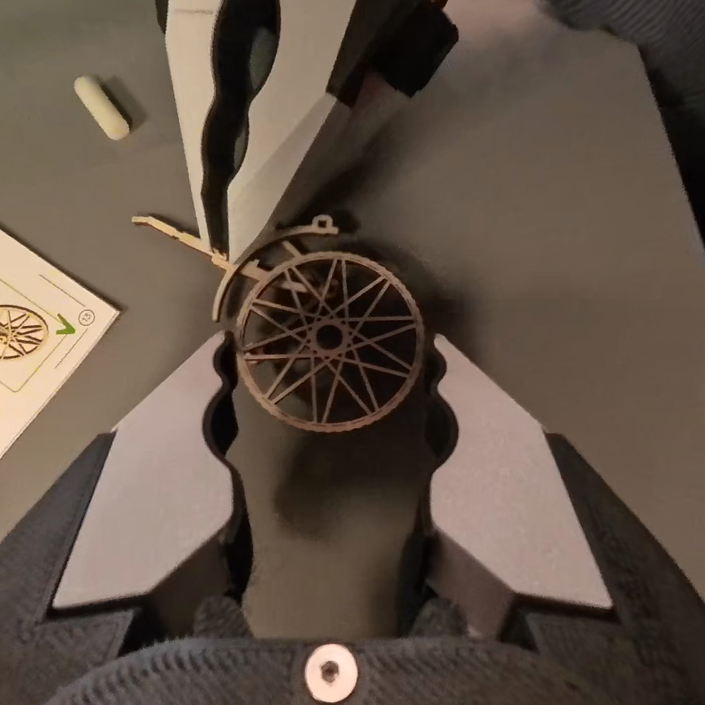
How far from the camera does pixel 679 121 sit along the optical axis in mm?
252

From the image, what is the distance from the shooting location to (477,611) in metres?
0.066

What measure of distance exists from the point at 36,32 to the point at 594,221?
257 mm

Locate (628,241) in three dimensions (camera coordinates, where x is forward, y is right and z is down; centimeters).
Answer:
(17.9, 10.9, -4.3)

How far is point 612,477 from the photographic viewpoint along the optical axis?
15.2cm

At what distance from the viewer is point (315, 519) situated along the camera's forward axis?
143 mm

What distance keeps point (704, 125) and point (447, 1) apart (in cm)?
15.9

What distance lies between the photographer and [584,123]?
0.641 ft

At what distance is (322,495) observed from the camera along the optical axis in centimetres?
14.6

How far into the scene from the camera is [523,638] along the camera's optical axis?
0.060 m

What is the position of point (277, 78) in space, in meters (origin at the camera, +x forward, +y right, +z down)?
(0.126, -0.022, -0.076)

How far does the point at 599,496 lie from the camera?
3.07 inches

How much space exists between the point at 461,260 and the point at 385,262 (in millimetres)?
30

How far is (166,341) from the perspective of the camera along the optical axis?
159 mm

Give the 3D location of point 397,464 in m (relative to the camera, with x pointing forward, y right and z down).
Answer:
(0.150, 0.015, 0.040)

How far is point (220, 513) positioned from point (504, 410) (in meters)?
0.065
